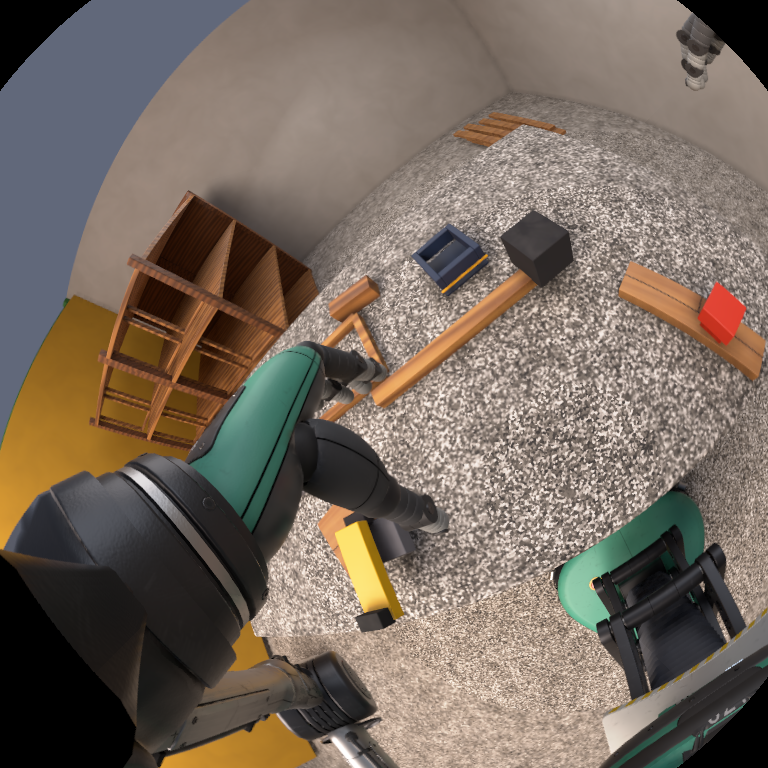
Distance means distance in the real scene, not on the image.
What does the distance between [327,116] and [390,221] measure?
1230mm

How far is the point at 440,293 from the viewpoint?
620 millimetres

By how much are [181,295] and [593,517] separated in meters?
3.15

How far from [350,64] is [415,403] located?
294.5 centimetres

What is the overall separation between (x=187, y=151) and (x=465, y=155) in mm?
2427

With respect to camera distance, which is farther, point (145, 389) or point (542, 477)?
point (145, 389)

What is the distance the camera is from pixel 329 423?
10.5 cm

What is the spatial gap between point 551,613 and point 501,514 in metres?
0.95

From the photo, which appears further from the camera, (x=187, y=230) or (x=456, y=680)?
(x=187, y=230)

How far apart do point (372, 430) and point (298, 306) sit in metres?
2.17

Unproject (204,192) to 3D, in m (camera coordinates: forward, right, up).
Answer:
(1.901, -1.642, 1.752)

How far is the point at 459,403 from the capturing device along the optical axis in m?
0.52

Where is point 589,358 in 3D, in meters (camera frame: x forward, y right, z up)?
(0.392, 0.335, 0.042)

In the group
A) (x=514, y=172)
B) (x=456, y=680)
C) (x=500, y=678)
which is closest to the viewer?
(x=514, y=172)

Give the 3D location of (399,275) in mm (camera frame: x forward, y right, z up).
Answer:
(719, 40, 281)

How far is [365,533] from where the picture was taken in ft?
1.45

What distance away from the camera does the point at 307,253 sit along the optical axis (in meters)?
2.86

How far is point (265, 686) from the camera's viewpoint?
92mm

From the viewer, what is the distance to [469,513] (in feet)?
1.45

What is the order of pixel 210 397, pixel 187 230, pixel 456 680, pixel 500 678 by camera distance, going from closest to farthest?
pixel 500 678 < pixel 456 680 < pixel 210 397 < pixel 187 230

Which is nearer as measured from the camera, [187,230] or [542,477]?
[542,477]

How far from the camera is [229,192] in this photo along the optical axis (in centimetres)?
201.5

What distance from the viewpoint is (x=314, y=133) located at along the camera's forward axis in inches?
73.97
